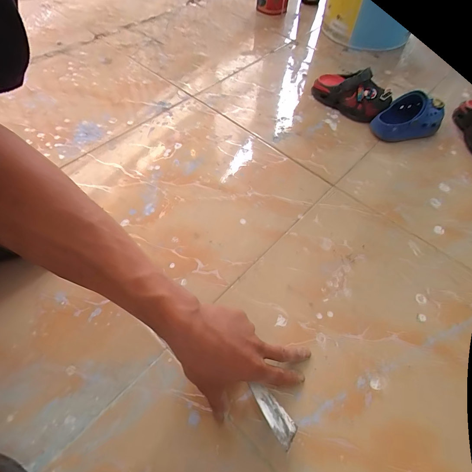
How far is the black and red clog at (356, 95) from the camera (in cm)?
63.6
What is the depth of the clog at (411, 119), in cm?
61.0
